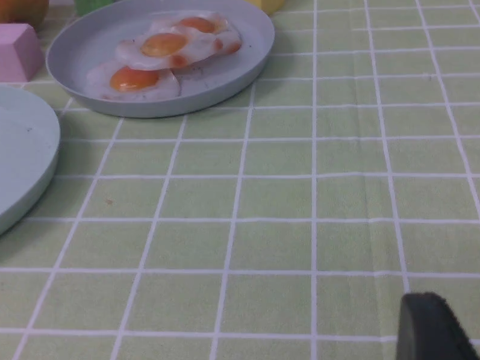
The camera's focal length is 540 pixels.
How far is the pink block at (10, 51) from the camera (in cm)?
44.1
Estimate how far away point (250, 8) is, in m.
0.485
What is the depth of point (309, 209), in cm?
32.4
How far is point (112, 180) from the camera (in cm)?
35.6
